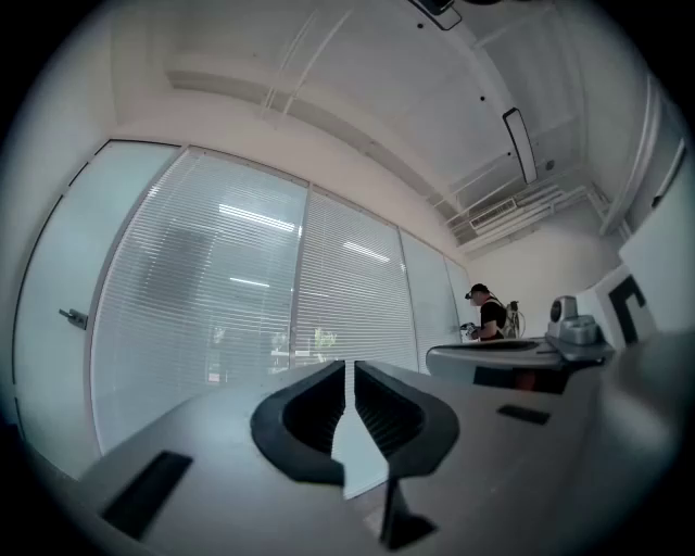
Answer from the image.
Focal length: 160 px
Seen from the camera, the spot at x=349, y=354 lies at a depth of 102.5 cm.
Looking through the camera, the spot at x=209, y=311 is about 67.3 cm away.
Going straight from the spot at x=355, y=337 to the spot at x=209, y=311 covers 89.8 cm.
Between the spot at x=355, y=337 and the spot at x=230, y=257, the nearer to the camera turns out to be the spot at x=230, y=257.
